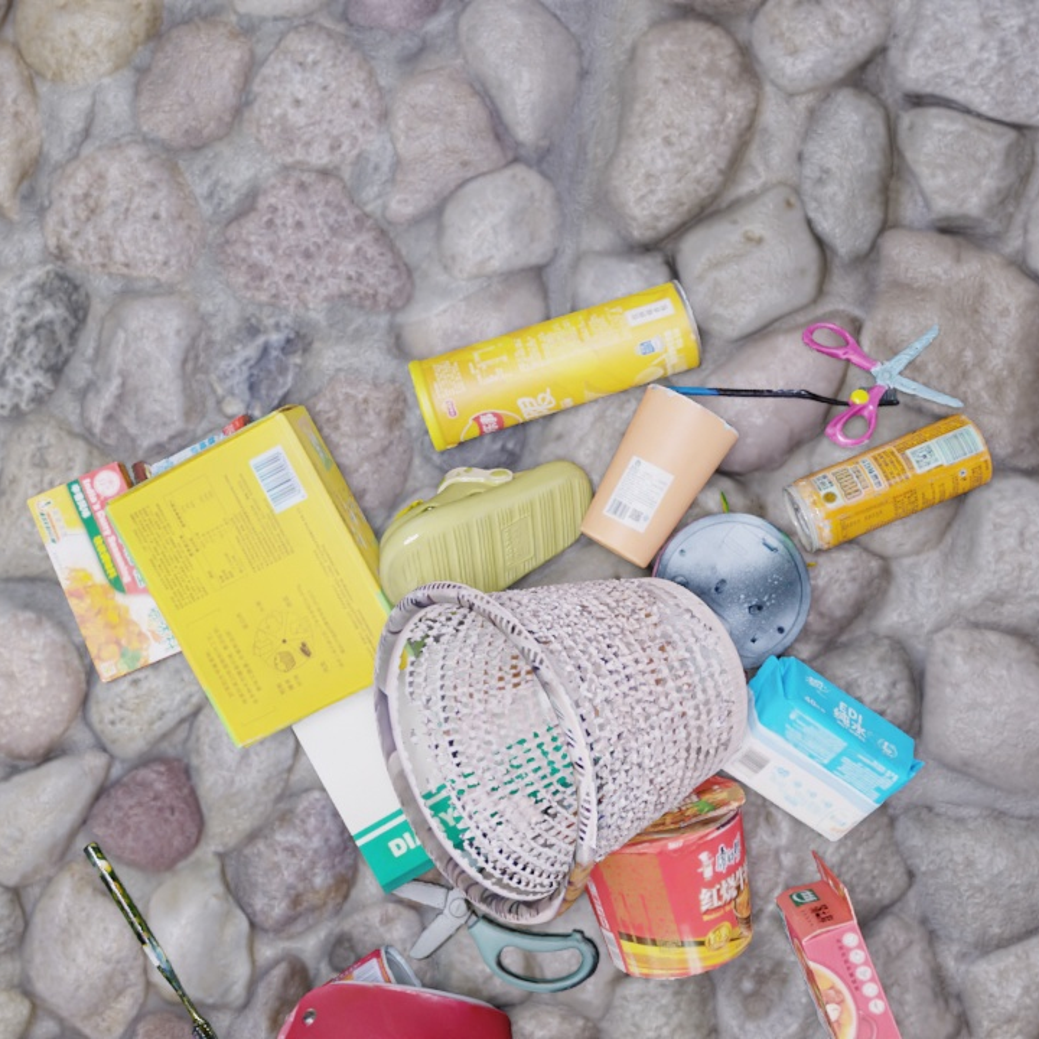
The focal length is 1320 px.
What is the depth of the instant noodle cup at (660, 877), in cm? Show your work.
Edges: (708, 778), (707, 971)
Physical span across the view ≈ 14.2 cm
Span in the image = √((708 - 707)² + (971 - 778)²) = 193 px
Depth = focal length · physical span / span in the image = 1320 · 14.2 / 193 = 97.1 cm
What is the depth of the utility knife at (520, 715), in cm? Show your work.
Edges: (515, 627), (520, 806)
Physical span across the view ≈ 14.0 cm
Span in the image = √((520 - 515)² + (806 - 627)²) = 179 px
Depth = focal length · physical span / span in the image = 1320 · 14.0 / 179 = 103.2 cm
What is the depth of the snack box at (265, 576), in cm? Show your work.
Edges: (198, 453), (336, 704)
Physical span across the view ≈ 21.3 cm
Span in the image = √((336 - 198)² + (704 - 453)²) = 286 px
Depth = focal length · physical span / span in the image = 1320 · 21.3 / 286 = 98.3 cm
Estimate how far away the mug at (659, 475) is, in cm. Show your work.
Edges: (697, 402), (609, 550)
Physical span across the view ≈ 13.0 cm
Span in the image = √((697 - 609)² + (550 - 402)²) = 172 px
Depth = focal length · physical span / span in the image = 1320 · 13.0 / 172 = 99.8 cm
